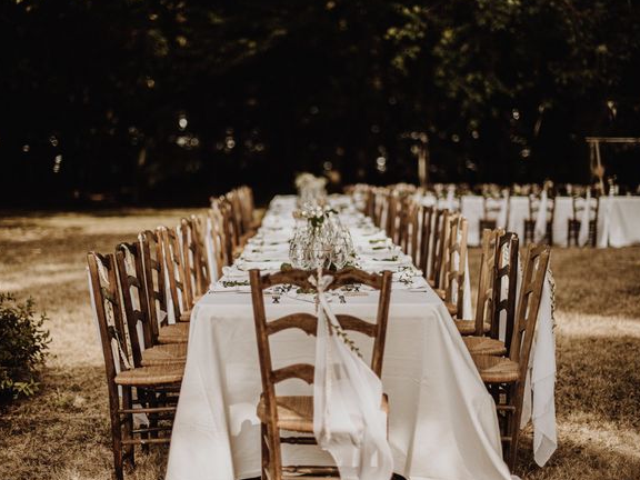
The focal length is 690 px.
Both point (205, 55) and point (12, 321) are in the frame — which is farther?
point (205, 55)

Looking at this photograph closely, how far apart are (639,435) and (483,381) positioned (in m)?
1.28

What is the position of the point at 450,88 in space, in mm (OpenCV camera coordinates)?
(3207, -3726, 16987)

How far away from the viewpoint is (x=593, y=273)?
30.5 feet

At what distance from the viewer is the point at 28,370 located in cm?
544

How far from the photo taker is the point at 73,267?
10590 mm

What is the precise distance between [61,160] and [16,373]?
22.2 metres

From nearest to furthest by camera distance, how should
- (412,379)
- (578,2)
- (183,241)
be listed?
(412,379)
(183,241)
(578,2)

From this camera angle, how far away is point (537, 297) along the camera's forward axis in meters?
3.58

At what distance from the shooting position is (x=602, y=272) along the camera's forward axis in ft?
30.8

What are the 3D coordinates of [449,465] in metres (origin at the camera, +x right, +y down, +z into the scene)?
(0.64, 1.11, 3.43)

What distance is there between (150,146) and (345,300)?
22551 millimetres

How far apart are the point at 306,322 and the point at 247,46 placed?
19174 mm

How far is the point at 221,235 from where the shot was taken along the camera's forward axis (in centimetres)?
709

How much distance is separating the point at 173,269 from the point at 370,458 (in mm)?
2344

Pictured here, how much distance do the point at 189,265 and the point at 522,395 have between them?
9.13 feet

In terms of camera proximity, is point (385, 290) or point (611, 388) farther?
point (611, 388)

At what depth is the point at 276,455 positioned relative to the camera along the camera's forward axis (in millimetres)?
2985

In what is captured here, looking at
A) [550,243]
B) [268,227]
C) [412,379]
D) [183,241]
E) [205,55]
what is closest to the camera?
[412,379]

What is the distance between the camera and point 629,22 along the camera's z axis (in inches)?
604

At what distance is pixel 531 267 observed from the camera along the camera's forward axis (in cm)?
369

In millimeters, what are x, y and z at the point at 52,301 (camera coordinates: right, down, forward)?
(-3126, 721, 8066)

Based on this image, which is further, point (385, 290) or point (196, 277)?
point (196, 277)
